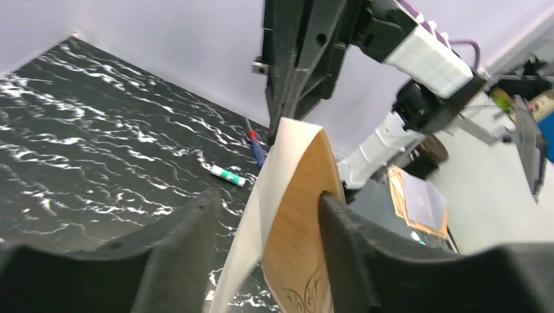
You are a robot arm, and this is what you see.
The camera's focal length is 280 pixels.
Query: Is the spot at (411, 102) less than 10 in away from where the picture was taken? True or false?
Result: False.
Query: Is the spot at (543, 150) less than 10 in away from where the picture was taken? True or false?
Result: False.
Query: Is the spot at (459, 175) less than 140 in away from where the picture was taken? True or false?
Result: True.
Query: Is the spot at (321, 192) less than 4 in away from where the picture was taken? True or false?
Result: False.
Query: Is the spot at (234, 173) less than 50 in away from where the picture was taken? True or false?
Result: True.
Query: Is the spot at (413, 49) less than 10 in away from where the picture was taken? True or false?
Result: False.
